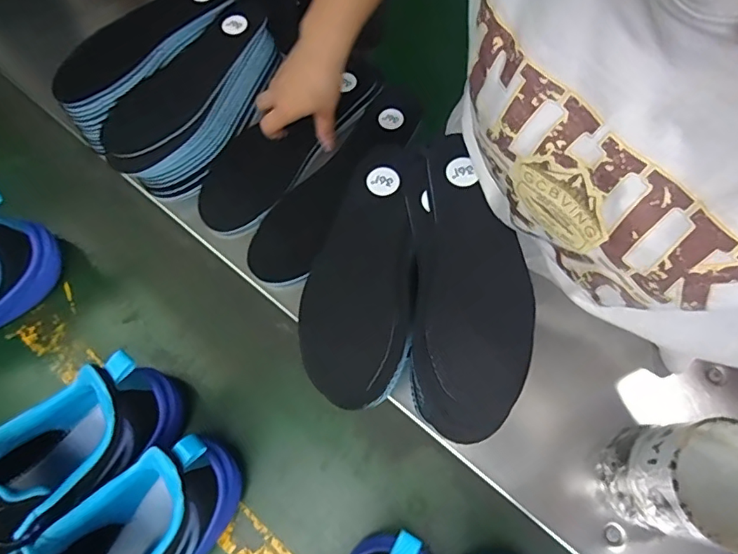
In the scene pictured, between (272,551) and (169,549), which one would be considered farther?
(272,551)

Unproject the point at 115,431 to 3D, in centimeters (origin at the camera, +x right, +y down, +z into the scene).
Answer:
(-20.3, 12.3, 40.5)

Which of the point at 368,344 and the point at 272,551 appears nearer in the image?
the point at 368,344

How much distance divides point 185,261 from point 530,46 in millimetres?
436

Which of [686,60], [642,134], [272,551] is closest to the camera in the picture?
[686,60]

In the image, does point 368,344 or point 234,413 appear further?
point 234,413

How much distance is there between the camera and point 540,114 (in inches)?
9.72

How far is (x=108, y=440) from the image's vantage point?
1.314 feet

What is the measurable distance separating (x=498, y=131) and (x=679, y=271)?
113 mm

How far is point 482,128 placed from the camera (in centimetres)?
28.9

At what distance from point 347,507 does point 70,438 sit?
0.266 m

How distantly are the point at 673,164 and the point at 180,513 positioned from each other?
0.385m

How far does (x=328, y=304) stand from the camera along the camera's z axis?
1.311 feet

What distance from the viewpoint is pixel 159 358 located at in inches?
20.44

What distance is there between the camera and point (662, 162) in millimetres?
217

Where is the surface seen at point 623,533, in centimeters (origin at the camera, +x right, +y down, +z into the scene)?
(21.1, 21.3, 42.0)

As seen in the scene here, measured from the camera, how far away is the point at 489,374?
36.4cm

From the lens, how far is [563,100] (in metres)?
0.239

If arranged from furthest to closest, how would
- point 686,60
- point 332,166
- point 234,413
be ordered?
point 332,166 → point 234,413 → point 686,60

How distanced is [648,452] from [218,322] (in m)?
0.399

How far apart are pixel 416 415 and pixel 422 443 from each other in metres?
0.037

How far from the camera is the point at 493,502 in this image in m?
0.450

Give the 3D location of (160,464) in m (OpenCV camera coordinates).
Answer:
(-0.152, 0.137, 0.370)
